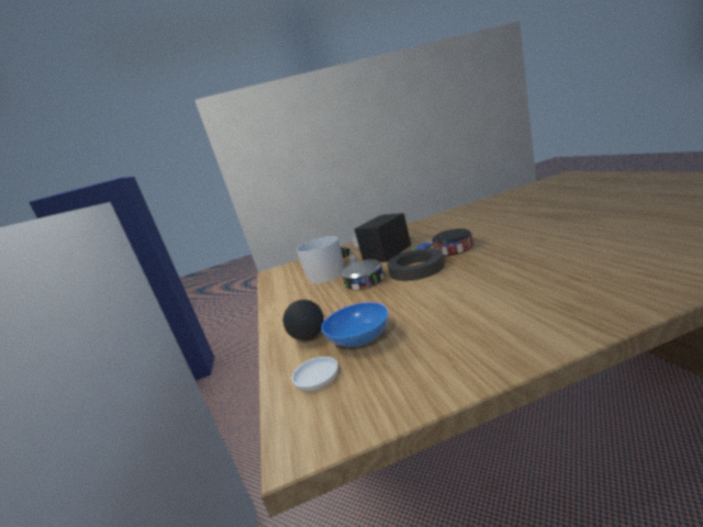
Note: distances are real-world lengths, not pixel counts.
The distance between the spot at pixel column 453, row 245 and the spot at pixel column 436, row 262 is 3.3 inches.
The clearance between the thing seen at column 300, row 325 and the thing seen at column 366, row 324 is 0.3 inches.
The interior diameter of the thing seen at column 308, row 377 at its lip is 2.3 inches.
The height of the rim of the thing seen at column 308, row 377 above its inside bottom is 0.3 inches.
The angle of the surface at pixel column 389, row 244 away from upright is 0 deg.
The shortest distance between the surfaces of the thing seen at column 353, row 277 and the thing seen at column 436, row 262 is 0.4 inches.
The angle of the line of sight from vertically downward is 72 deg.
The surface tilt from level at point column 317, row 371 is 0 deg.
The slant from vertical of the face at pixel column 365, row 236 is 0 deg.
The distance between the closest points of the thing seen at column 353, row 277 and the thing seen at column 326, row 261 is 1.9 inches.
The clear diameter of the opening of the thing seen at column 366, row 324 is 3.9 inches.
